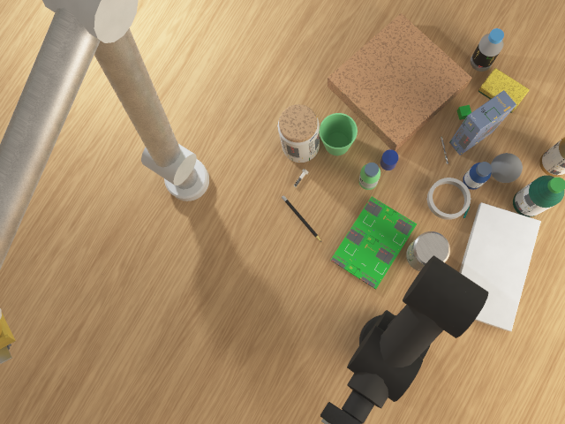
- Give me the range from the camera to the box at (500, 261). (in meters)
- 1.20m
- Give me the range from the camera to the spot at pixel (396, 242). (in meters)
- 1.23m
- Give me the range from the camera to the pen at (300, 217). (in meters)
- 1.26m
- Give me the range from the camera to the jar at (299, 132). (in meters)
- 1.15m
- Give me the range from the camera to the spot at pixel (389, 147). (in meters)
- 1.29m
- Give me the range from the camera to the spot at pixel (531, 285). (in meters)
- 1.20m
